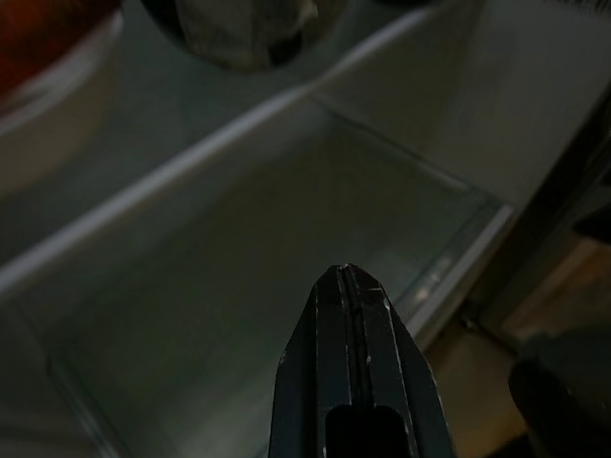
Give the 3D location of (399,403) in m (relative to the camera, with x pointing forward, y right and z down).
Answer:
(0.066, 0.015, 0.029)

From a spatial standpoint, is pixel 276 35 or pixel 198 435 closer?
pixel 276 35

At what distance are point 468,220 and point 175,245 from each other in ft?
1.11

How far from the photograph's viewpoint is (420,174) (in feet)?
1.58

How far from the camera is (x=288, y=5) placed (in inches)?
7.27

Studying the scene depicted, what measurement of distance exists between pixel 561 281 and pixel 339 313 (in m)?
0.47

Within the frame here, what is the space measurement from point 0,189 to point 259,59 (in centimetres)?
12.9

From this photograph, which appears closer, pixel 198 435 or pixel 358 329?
pixel 358 329

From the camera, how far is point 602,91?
0.32 meters

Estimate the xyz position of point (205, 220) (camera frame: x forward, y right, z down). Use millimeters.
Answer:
(499, -123, -10)

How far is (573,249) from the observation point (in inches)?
16.37

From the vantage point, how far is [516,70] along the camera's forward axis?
0.35m

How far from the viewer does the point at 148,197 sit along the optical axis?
0.18 m

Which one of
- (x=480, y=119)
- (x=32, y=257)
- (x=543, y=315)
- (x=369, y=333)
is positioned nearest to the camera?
(x=369, y=333)

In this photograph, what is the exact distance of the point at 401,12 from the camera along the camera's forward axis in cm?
28.0

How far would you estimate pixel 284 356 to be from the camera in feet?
0.26

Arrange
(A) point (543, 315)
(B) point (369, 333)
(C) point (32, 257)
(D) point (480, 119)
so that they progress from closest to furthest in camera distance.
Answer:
(B) point (369, 333)
(C) point (32, 257)
(D) point (480, 119)
(A) point (543, 315)

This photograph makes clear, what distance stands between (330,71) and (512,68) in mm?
210

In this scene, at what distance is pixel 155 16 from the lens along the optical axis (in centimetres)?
19.8

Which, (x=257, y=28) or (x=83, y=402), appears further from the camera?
(x=83, y=402)

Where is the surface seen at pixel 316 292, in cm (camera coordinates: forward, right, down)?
(9.1, 0.3, 1.4)

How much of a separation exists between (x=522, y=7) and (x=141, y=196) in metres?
0.33

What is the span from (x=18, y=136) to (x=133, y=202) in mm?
46
